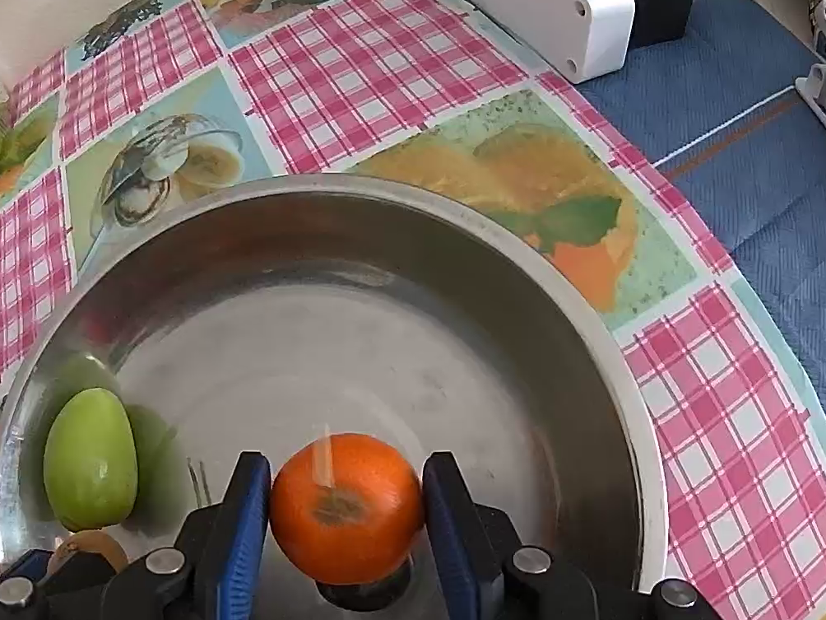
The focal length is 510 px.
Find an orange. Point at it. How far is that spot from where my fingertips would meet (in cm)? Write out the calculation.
Where the fingertips would meet: at (345, 476), depth ≈ 12.9 cm
Orange: at (345, 534), depth ≈ 10.1 cm
Forward = object depth - fingertip depth = 10.1 - 12.9 = -2.8 cm
Right of the fingertips ≈ 0.0 cm
Down from the fingertips ≈ 0.5 cm
Straight-line distance = sqrt(forward^2 + right^2 + down^2) = sqrt((-2.8)^2 + 0.0^2 + 0.5^2) = 2.8 cm
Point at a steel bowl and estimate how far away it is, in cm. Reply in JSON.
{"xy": [282, 311], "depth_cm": 18.6}
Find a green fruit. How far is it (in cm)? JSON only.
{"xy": [90, 460], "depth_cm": 15.4}
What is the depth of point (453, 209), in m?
0.15
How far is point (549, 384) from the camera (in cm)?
13.8
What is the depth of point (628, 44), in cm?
19.0
